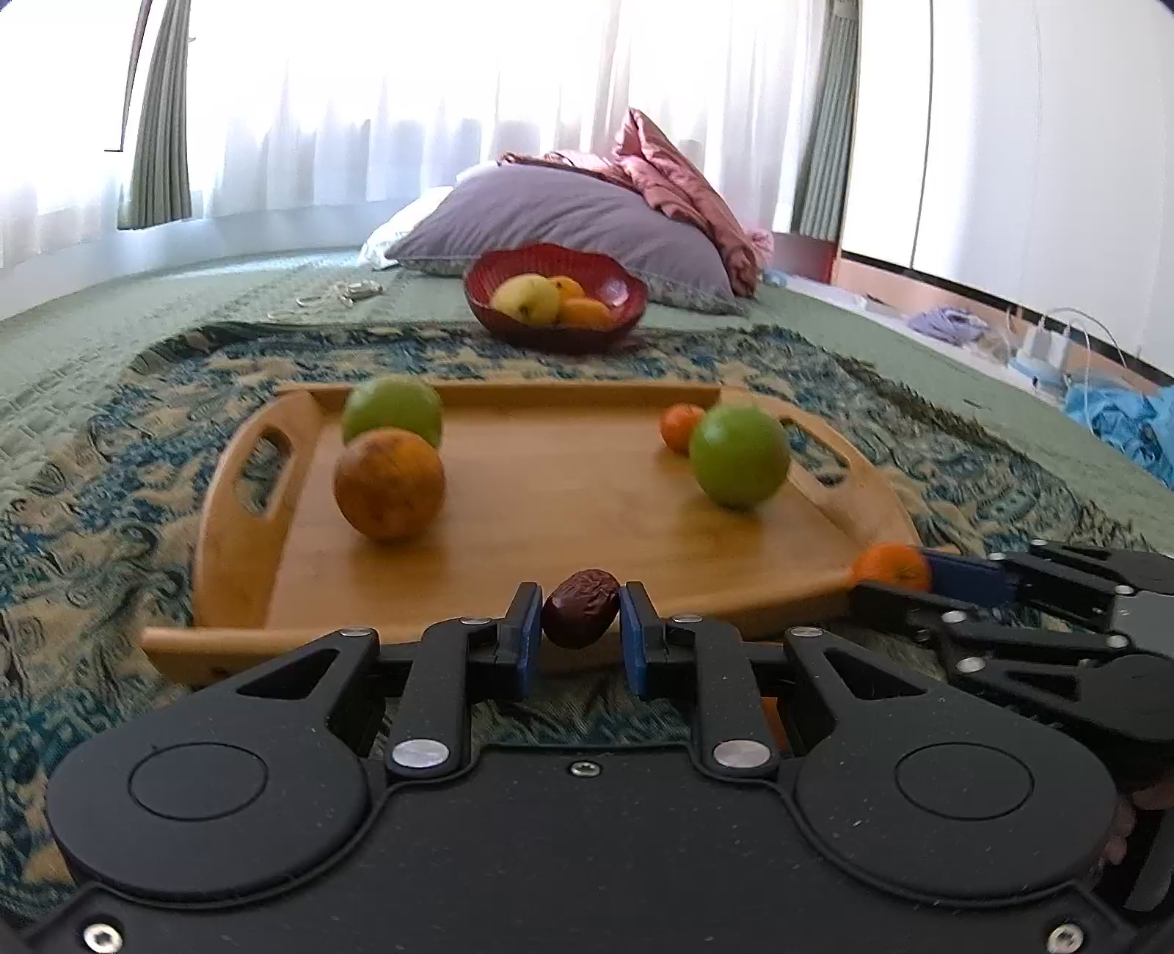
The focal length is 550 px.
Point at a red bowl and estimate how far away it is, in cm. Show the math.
Position in the image: (601, 276)
Endpoints: (463, 281), (641, 315)
Span in pixels = √((641 - 463)² + (315 - 281)²) = 181 px
True span ≈ 21.3 cm
Depth = focal length · true span / span in pixels = 550 · 21.3 / 181 = 64.7 cm
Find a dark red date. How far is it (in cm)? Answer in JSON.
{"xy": [580, 607], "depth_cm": 13.8}
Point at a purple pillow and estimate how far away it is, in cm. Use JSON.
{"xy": [507, 207], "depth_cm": 98.5}
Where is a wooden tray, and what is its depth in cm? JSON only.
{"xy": [564, 478], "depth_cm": 31.9}
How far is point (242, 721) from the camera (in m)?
0.058
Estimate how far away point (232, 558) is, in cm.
19.1
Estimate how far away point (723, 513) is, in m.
0.300
